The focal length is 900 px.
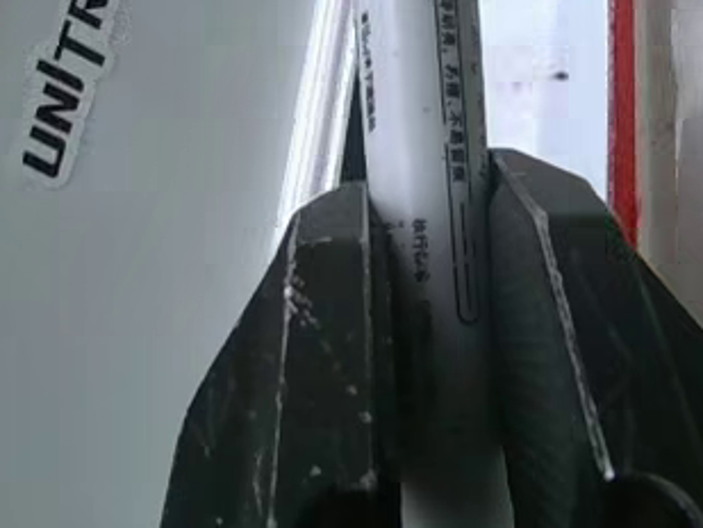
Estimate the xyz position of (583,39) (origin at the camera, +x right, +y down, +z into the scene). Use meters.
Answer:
(0.045, -0.044, 0.171)

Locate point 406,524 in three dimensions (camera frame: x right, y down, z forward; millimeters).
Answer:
(5, 24, 87)

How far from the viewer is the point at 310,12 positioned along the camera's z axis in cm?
17.4

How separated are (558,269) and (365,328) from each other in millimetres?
17

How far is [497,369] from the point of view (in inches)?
3.43

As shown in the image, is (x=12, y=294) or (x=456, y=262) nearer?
(x=456, y=262)

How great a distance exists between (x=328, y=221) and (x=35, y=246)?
0.268ft

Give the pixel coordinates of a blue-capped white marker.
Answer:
(412, 64)

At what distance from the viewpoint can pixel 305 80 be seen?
17.0cm

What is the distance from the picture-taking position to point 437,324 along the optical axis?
3.41 inches

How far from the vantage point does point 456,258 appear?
0.290 feet

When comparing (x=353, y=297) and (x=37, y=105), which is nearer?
(x=353, y=297)

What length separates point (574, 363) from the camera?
0.210ft

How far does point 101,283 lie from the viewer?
0.149 meters

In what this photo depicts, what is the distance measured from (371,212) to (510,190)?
0.046ft

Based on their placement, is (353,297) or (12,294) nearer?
(353,297)

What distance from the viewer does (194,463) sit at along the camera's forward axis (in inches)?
2.51

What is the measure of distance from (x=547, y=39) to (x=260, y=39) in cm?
5.6
